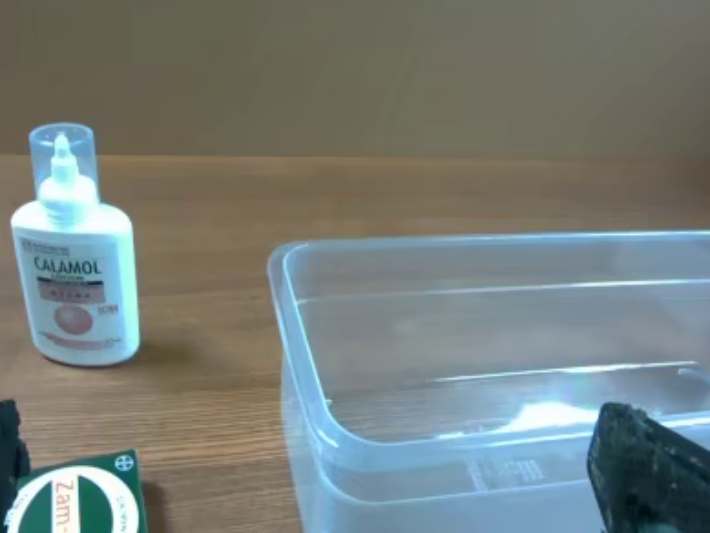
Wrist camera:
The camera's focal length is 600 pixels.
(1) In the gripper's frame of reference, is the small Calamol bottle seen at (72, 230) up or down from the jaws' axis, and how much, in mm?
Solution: The gripper should go 61 millimeters down.
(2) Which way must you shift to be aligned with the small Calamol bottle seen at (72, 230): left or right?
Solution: Should be left.
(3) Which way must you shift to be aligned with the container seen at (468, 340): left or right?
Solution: Should be right.
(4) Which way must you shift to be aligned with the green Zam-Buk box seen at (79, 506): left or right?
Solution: Should be left.
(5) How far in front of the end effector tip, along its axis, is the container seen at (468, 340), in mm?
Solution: Roughly 211 millimeters.
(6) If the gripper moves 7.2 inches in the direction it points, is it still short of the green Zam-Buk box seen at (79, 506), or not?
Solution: No.
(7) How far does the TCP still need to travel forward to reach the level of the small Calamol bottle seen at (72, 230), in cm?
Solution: 19 centimeters from the fingertips.
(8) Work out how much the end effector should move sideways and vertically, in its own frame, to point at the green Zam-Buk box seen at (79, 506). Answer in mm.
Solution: It's 92 millimeters left and 135 millimeters down in the gripper's frame.
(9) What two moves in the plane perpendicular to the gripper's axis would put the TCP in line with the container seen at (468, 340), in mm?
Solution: To center the container seen at (468, 340) on the tool axis, the gripper moves 93 millimeters right and 143 millimeters down.
